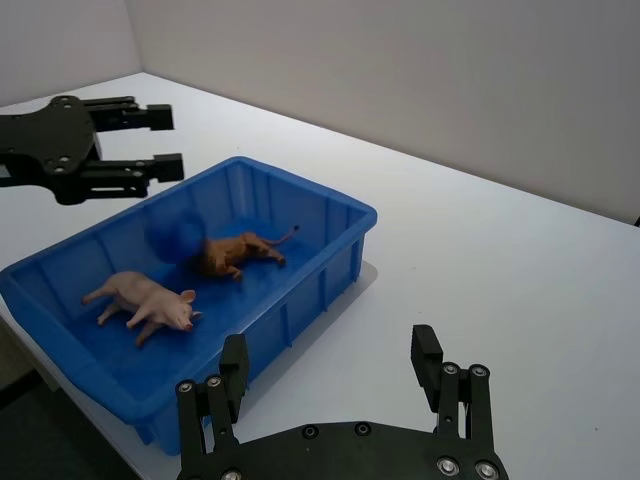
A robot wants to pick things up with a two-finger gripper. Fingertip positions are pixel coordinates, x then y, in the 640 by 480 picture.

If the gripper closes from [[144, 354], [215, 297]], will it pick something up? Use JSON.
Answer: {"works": true}

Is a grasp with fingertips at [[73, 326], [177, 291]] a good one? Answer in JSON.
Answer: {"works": false, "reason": "blocked"}

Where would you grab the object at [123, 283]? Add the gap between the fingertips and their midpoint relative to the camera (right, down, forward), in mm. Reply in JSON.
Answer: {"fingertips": [[111, 342], [174, 289]], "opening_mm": 67, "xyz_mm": [-145, 62, 330]}

